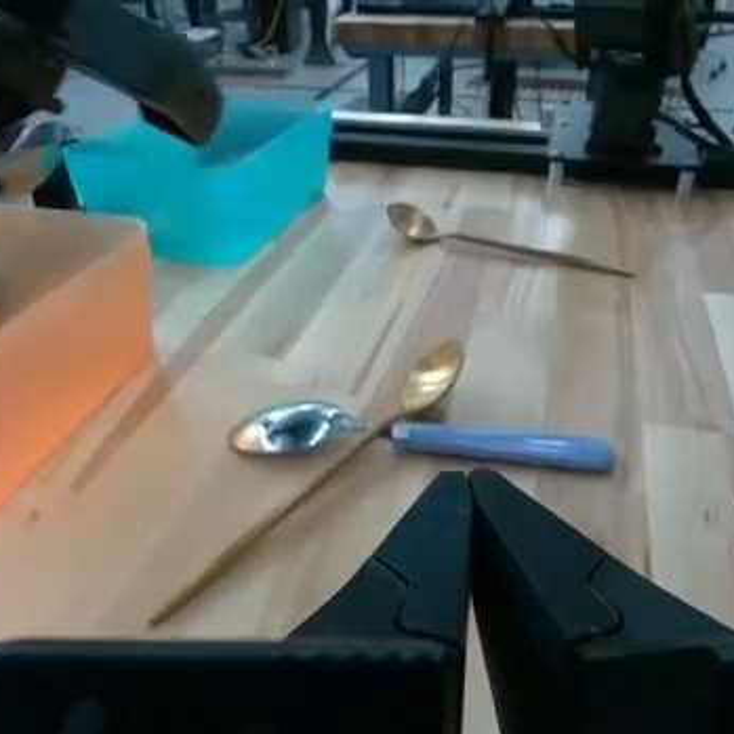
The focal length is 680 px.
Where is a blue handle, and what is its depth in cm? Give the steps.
Location: (554, 451)
Endpoints: (391, 435), (615, 456)
Span in the image = sqrt((615 - 391)**2 + (456 - 435)**2) = 225 px
Real span ~ 9.4 cm
Distance = focal length * real span / span in the image = 680 * 9.4 / 225 = 28.4 cm
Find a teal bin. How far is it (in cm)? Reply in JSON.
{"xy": [217, 196], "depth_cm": 42.2}
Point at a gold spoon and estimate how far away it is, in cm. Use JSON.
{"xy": [432, 379], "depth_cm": 33.3}
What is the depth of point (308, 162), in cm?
51.7
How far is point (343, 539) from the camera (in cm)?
25.4
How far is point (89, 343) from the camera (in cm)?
30.0
